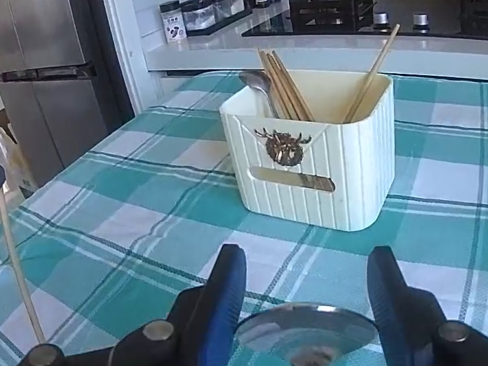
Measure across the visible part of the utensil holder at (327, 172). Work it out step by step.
True size ≈ 17.8 cm
Edge pixels: (307, 70), (307, 223)
Size in the image = 223 − 70 = 153 px
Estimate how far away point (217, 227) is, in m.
0.433
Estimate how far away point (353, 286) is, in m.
0.340
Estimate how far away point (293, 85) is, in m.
0.464
